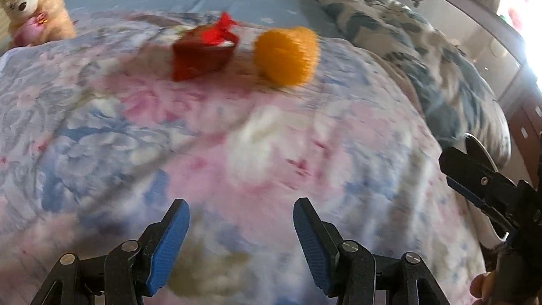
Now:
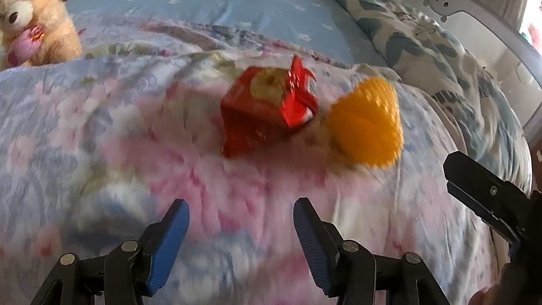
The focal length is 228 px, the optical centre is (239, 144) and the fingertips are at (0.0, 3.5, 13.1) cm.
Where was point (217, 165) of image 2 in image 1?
[167, 85]
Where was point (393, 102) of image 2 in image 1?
[309, 38]
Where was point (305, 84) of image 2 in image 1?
[229, 28]
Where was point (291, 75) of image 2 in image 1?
[217, 23]
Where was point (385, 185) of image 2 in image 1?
[308, 102]
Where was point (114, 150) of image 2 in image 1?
[100, 83]
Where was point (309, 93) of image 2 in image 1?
[231, 33]
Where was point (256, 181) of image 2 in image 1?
[195, 93]
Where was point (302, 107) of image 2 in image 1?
[222, 39]
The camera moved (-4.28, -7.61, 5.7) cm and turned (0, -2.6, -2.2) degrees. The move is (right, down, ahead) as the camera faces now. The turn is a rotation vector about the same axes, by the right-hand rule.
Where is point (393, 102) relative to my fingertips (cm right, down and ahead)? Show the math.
In image 1: (309, 38)
Lens distortion: too large to triangulate
Depth by eye ≈ 15.8 cm
Right of the camera ≈ 13.1 cm
Down from the camera ≈ -3.6 cm
From the fingertips = (right, down, depth) - fingertips = (13.1, -3.6, 15.8) - (0.0, 3.5, 13.1) = (13.1, -7.1, 2.7) cm
Between the fingers? no
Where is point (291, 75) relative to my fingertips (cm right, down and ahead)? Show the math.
In image 1: (217, 23)
Lens distortion: too large to triangulate
Depth by eye ≈ 14.9 cm
Right of the camera ≈ 3.6 cm
Down from the camera ≈ -4.7 cm
From the fingertips = (right, down, depth) - fingertips = (3.6, -4.7, 14.9) - (0.0, 3.5, 13.1) = (3.6, -8.2, 1.8) cm
Between the fingers? no
